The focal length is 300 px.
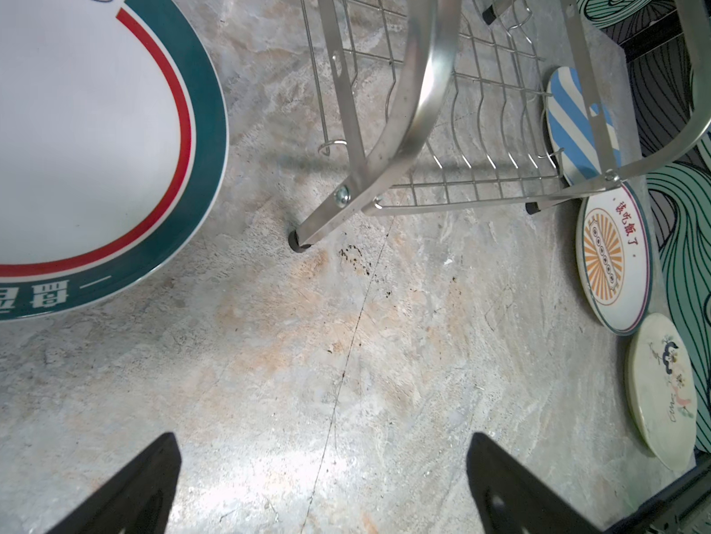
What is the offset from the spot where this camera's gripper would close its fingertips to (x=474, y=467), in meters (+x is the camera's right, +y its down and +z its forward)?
(0.046, 0.003, 0.001)

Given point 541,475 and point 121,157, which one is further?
point 541,475

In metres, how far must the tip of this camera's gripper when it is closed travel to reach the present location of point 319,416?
0.122

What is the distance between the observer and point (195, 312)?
17.2 cm

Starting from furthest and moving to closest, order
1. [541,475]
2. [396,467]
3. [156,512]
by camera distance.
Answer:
[541,475] > [396,467] > [156,512]

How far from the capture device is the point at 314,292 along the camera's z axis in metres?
0.217

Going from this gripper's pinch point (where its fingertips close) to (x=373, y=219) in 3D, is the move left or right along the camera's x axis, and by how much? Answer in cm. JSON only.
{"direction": "right", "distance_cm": 2.5}

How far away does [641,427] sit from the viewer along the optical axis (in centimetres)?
41.7

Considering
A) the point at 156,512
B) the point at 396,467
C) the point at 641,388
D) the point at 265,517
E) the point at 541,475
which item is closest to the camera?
the point at 156,512

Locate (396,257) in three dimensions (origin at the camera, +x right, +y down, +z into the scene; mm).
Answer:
(34, -7, 264)

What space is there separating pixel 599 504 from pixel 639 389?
0.164m

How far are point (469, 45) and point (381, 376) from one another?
363 millimetres

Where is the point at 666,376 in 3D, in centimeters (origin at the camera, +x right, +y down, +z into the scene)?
(46.5, 15.5, 50.3)

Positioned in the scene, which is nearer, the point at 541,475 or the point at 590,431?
the point at 541,475

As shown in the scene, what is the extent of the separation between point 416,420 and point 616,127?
2.016 ft

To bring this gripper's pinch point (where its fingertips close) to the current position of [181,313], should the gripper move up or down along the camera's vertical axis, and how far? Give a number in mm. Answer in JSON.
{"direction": "up", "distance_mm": 27}

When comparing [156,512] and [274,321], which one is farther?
[274,321]

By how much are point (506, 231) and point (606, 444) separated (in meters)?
0.286

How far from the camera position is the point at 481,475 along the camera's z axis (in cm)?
8.9

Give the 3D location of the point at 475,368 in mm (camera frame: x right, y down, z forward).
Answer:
(111, 90, 296)

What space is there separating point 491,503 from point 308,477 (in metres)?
0.149

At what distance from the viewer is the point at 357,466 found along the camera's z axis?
0.216 m

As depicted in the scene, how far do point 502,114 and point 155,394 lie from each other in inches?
17.16

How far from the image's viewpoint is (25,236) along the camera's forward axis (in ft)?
0.428

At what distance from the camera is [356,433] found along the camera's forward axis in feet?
0.718

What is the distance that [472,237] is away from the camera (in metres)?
0.322

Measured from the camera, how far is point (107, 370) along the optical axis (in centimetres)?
14.5
